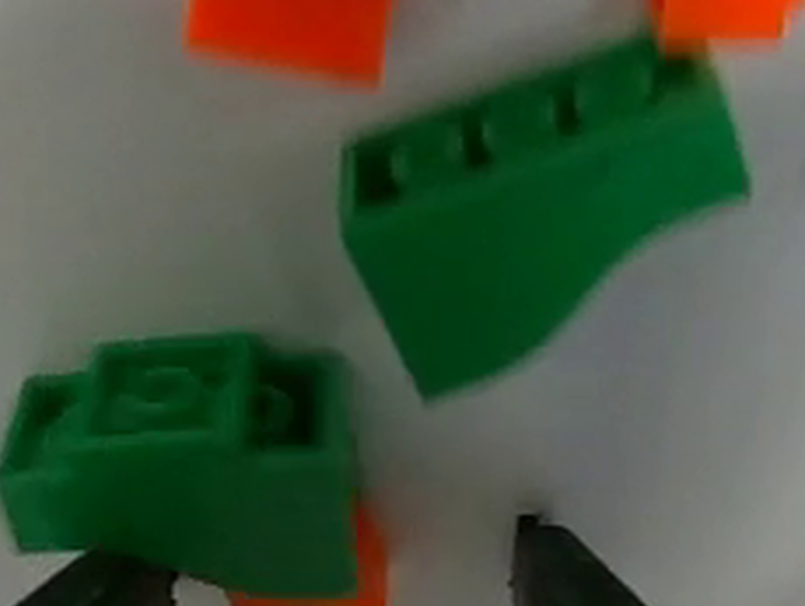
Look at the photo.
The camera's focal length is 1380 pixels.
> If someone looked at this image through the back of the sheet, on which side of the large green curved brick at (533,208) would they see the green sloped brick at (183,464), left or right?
right
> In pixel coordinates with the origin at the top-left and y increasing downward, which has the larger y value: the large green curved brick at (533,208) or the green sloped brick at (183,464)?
the green sloped brick
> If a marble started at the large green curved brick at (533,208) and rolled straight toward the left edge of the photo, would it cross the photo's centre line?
yes
